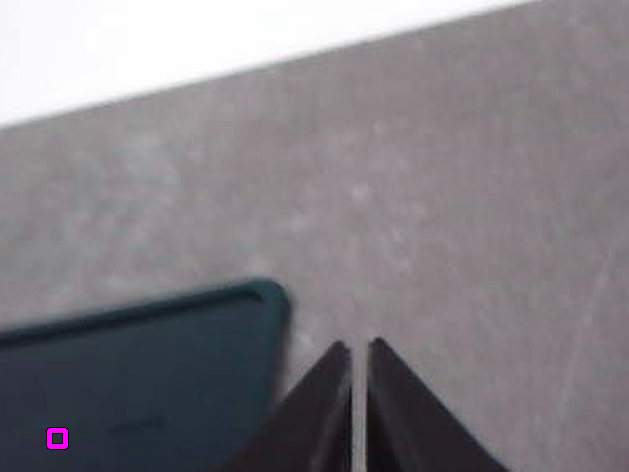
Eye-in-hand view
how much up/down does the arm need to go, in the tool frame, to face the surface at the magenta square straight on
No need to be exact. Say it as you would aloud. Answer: seventeen centimetres down
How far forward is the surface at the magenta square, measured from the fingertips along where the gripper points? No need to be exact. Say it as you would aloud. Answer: nineteen centimetres
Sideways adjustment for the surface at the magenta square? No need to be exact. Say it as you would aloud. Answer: fourteen centimetres left
